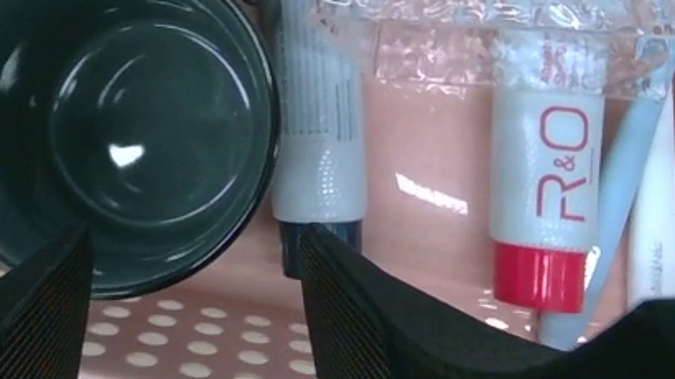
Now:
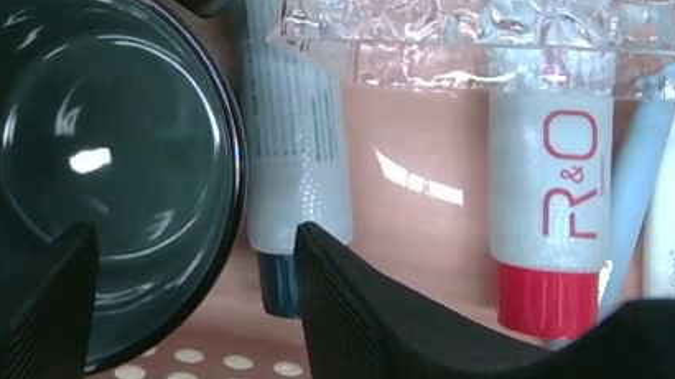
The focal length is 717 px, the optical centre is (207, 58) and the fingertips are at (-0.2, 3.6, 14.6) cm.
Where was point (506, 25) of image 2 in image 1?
[506, 9]
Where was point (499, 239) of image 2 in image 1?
[497, 221]
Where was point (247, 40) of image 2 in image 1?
[281, 32]
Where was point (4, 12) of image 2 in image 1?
out of view
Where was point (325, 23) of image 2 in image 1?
[354, 4]
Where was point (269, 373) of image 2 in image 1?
[285, 337]
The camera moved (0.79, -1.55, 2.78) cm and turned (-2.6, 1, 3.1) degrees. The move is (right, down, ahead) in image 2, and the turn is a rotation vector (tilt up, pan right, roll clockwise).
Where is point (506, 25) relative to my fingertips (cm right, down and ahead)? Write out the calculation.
Same point in image 1: (506, 9)
Lens distortion: small
Without the rotation = (506, 9) rotated by (2.6, -1, -3.1) degrees = (489, -39)
Disparity in y = -39 - 25 = -64 px
Pixels from centre = -39 - 58 = -97 px
Depth = (focal length * move down - pixels from centre * move ahead) / disparity = (717 * (-1.55) - (-97) * 2.78) / (-64) = (-1111.35 - (-269.66)) / (-64) = -841.69 / (-64) = 13.2 cm
Right of the camera = (x - centre x) * depth / focal length = (506 - 207) * 13.2 / 717 = 5.5 cm
Down from the camera = (y - centre y) * depth / focal length = (25 - 58) * 13.2 / 717 = -0.6 cm
From the fingertips = (right, down, depth) - fingertips = (5.5, -0.6, 13.2) - (-0.2, 3.6, 14.6) = (5.7, -4.2, -1.4) cm
Between the fingers? no
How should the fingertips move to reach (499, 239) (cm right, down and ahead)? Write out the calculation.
Same point in image 1: (497, 221)
Lens distortion: small
Without the rotation = (497, 221) rotated by (2.6, -1, -3.1) degrees = (487, 171)
Disparity in y = 171 - 239 = -68 px
Pixels from centre = 171 - 58 = 113 px
Depth = (focal length * move down - pixels from centre * move ahead) / disparity = (717 * (-1.55) - 113 * 2.78) / (-68) = (-1111.35 - 314.14) / (-68) = -1425.49 / (-68) = 21.0 cm
Right of the camera = (x - centre x) * depth / focal length = (499 - 207) * 21.0 / 717 = 8.6 cm
Down from the camera = (y - centre y) * depth / focal length = (239 - 58) * 21.0 / 717 = 5.3 cm
From the fingertips = (right, down, depth) - fingertips = (8.6, 5.3, 21.0) - (-0.2, 3.6, 14.6) = (8.8, 1.7, 6.4) cm
Between the fingers? no
